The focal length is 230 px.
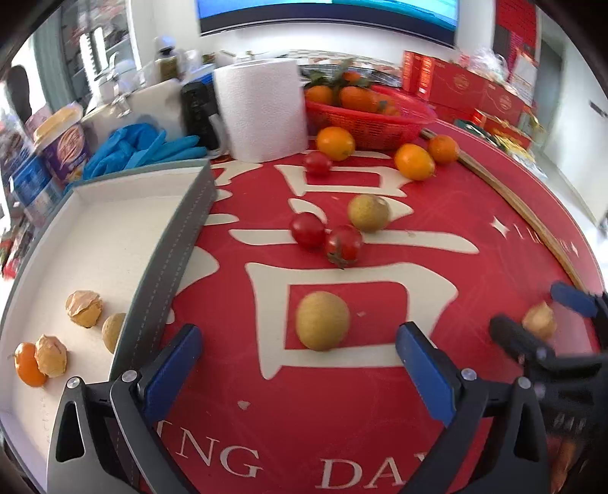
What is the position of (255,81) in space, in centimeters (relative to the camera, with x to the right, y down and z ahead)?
(-3.5, -14.6, 14.8)

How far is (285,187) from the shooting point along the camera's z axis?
187 millimetres

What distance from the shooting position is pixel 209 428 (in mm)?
86

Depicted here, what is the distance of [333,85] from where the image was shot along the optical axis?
8.03 inches

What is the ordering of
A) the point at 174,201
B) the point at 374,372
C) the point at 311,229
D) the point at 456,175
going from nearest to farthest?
1. the point at 374,372
2. the point at 311,229
3. the point at 174,201
4. the point at 456,175

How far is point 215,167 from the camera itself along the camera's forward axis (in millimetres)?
215

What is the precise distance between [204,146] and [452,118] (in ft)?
4.813

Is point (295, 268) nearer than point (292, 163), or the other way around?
point (295, 268)

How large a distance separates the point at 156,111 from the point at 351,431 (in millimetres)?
320

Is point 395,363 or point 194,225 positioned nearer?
point 395,363

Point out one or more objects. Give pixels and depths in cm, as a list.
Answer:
- grey tray (114, 228): 16.6 cm
- round yellow-green fruit (323, 321): 9.6 cm
- yellow-brown fruit (114, 331): 9.1 cm
- paper towel roll (262, 110): 17.2 cm

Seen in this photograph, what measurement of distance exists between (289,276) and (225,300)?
40mm

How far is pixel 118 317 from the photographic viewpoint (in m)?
0.098

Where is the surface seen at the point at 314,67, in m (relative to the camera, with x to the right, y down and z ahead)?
(0.094, -1.161, 1.056)

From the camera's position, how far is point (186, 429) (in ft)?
0.275

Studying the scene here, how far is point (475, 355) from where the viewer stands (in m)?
0.099

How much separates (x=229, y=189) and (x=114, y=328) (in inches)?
5.66

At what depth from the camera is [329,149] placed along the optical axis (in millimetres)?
194
